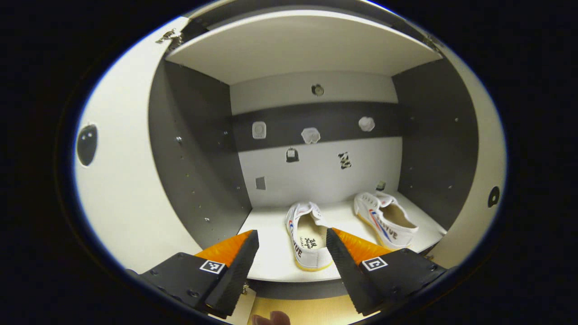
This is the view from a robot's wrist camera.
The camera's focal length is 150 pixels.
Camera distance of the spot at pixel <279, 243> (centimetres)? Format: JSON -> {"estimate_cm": 27.6}
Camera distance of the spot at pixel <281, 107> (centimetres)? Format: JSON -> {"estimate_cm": 34.3}
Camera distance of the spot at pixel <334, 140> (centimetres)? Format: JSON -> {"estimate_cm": 35.6}
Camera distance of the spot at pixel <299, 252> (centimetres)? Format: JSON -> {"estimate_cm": 20.2}
